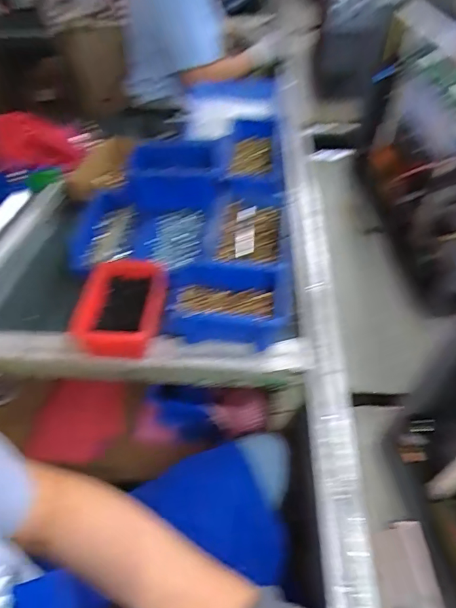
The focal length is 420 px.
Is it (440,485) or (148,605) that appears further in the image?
(440,485)

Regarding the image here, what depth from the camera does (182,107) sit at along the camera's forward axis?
36.60 inches

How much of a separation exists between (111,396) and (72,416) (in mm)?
98

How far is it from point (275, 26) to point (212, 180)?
1268 millimetres

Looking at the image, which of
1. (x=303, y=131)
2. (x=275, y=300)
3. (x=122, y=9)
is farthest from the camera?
(x=122, y=9)

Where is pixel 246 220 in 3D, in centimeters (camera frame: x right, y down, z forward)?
(3.1, -14.0, 70.2)

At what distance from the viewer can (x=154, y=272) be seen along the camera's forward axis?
0.642 m

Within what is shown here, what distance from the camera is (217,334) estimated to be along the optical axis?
57.7 centimetres

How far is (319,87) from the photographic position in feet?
3.986

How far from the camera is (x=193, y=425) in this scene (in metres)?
0.759

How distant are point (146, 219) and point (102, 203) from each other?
9.5 cm

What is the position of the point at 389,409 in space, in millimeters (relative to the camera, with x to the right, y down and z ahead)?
(202, 132, 526)

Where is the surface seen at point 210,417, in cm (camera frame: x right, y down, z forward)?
(-3.1, 19.6, 72.6)

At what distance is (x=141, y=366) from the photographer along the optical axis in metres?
0.559

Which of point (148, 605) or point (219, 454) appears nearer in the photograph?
point (148, 605)

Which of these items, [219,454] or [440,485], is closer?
[440,485]

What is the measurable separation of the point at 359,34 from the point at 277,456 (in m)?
1.057

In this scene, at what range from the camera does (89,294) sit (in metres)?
0.624

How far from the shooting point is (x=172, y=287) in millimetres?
619

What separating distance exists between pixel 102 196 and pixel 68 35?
124.6cm

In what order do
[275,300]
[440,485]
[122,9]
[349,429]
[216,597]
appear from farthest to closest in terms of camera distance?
[122,9] → [275,300] → [349,429] → [440,485] → [216,597]

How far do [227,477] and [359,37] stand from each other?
110.3 cm

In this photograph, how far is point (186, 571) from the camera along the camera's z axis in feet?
1.148
